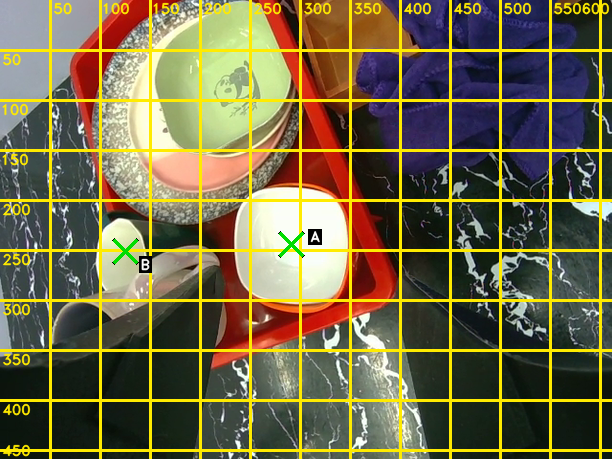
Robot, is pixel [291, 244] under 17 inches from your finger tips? yep
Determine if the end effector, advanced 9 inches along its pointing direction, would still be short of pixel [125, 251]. nope
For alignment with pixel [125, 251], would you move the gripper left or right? left
